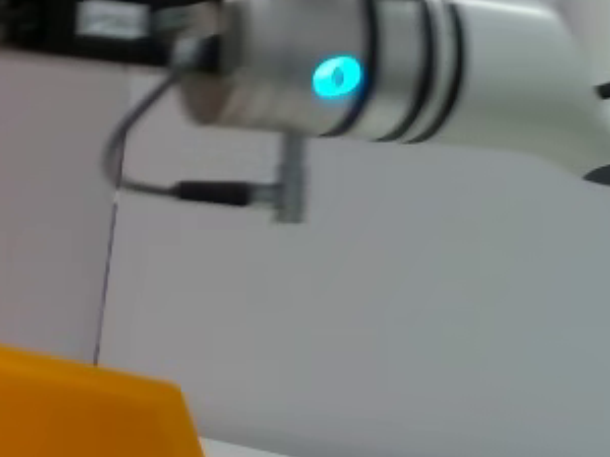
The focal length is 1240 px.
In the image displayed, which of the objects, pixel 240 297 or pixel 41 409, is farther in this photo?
pixel 240 297

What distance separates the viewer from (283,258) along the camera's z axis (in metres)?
0.904

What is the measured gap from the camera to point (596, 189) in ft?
2.774

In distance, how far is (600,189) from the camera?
845 mm

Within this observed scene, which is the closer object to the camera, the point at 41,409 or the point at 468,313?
the point at 41,409

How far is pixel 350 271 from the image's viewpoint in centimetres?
89.2

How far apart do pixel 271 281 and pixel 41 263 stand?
0.161m

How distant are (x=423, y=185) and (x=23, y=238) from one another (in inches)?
10.67

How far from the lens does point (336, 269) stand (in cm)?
89.5

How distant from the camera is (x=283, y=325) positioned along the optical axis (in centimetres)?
90.7

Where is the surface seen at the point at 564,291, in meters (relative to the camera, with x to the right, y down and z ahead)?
(0.181, 0.044, 0.856)

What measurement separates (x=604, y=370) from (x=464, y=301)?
11.0 cm

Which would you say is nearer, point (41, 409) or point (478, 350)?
point (41, 409)

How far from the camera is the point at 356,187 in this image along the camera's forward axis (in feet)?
2.910

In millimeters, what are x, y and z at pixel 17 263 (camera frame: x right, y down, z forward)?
(-182, 23, 818)

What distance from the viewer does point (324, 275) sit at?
897 millimetres

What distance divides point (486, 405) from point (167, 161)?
11.47 inches

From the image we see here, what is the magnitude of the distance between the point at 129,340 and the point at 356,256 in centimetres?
18.5

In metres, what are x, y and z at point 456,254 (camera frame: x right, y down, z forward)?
(0.107, 0.018, 0.872)

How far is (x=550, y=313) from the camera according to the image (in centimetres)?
85.9

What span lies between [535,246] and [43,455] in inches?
16.86
